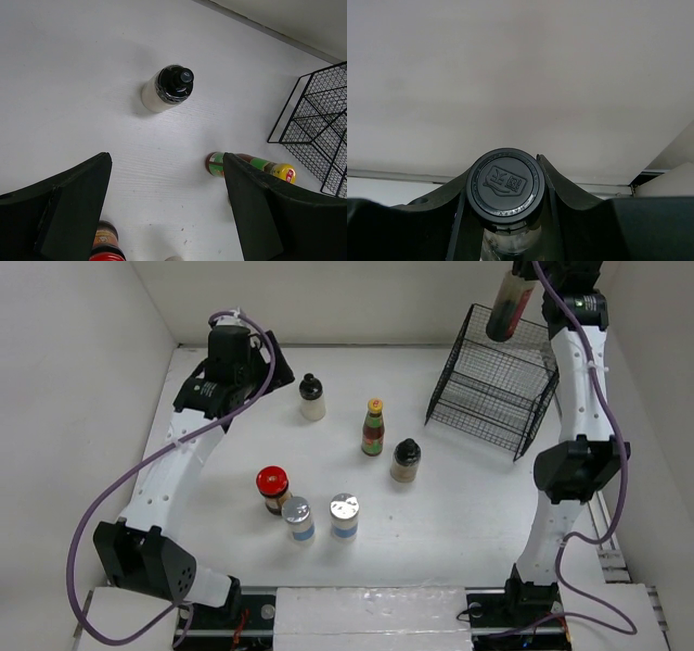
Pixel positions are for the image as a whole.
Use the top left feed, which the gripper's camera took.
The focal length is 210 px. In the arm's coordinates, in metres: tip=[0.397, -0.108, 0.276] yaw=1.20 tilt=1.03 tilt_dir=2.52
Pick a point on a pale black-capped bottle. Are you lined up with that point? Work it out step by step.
Pale black-capped bottle: at (166, 88)
Where the gripper would land, going straight down: (117, 154)
Error right in the image ~ 0.054 m
Error up in the image ~ 0.097 m
Image right, in the arm's axes = (cos(yaw), sin(yaw)) = (cos(1.20), sin(1.20)) = (0.362, 0.932)
Image up, in the arm's axes = (-sin(yaw), cos(yaw)) = (-0.932, 0.362)
Move = error right * image right + error up * image up = 0.054 * (0.362, 0.932) + 0.097 * (-0.932, 0.362) = (-0.071, 0.085) m
Target = tip + move = (0.397, -0.108) + (-0.071, 0.085) = (0.326, -0.023) m
Distance to move = sqrt((-0.071)**2 + 0.085**2) = 0.111 m
Lined up (within 0.02 m)? 0.111 >= 0.02, so no
